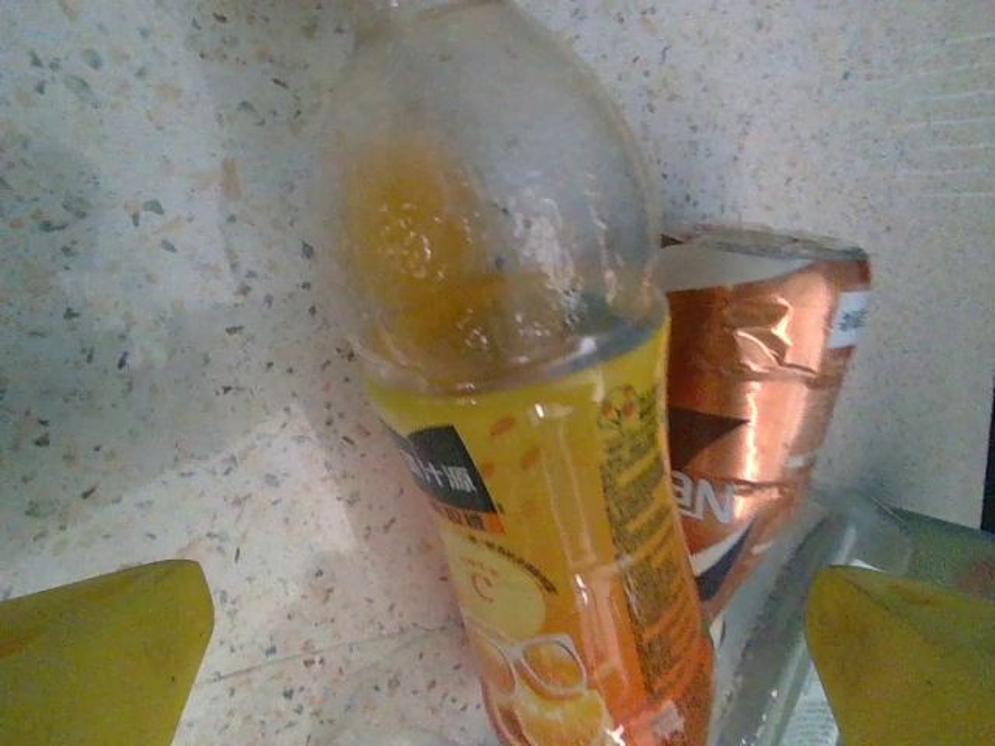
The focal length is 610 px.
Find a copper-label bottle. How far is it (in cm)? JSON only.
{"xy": [761, 406], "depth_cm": 15.4}
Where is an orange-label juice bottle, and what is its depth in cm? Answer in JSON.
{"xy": [513, 465], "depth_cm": 10.4}
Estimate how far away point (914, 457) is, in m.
0.42
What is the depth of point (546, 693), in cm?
13.1
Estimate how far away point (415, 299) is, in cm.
9.6
